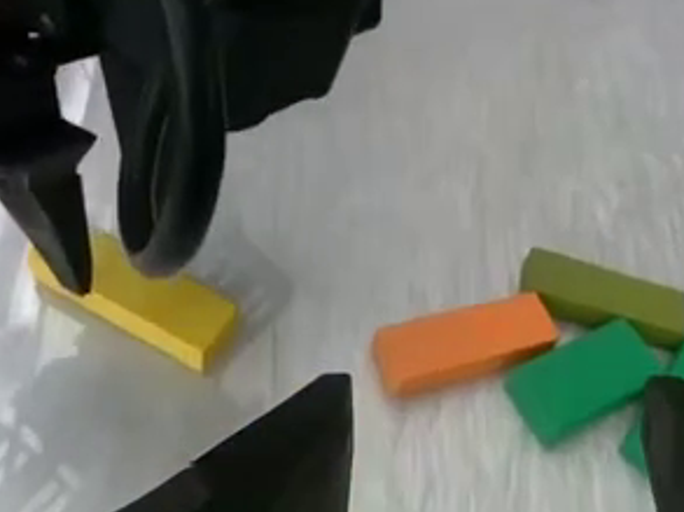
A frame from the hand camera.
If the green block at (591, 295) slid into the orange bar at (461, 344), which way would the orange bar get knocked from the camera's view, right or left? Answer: left
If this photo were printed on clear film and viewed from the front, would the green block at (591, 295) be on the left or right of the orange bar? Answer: right
